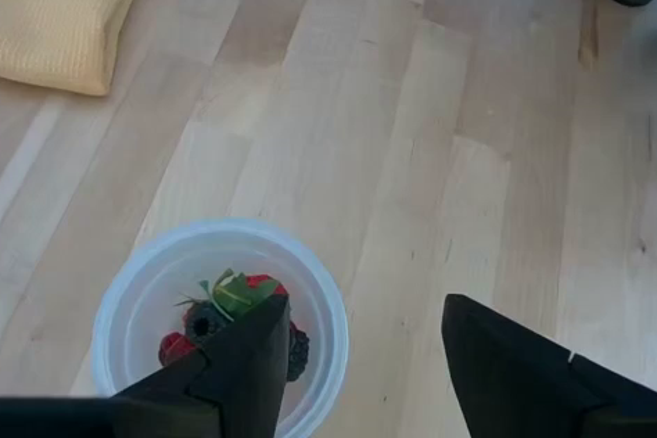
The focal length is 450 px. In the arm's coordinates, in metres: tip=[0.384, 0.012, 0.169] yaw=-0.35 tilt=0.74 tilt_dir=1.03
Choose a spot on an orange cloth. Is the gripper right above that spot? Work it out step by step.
Orange cloth: at (29, 32)
Going straight down, the gripper lands at: (297, 365)
Gap right in the picture ~ -0.176 m
Gap up in the picture ~ 0.209 m
Picture right, in the arm's axes = (cos(yaw), sin(yaw)) = (cos(-0.35), sin(-0.35)) = (0.939, -0.343)
Picture up, in the arm's axes = (-sin(yaw), cos(yaw)) = (0.343, 0.939)
Move = gap right * picture right + gap up * picture up = -0.176 * (0.939, -0.343) + 0.209 * (0.343, 0.939) = (-0.094, 0.257) m
Target = tip + move = (0.384, 0.012) + (-0.094, 0.257) = (0.290, 0.269) m
Length of the move = sqrt((-0.094)**2 + 0.257**2) = 0.274 m
Lined up (within 0.02 m)? 0.274 >= 0.02, so no
